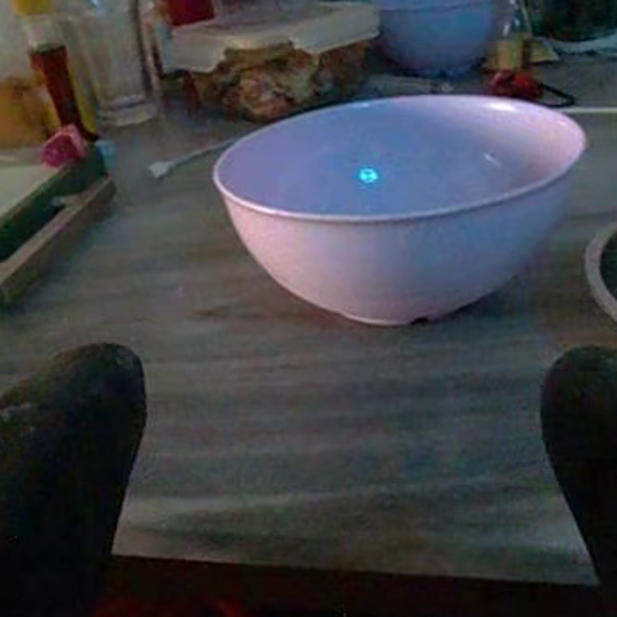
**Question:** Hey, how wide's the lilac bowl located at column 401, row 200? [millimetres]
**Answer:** Maybe 112 mm.

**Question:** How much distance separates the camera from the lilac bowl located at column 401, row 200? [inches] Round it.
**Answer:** 12 in, roughly.

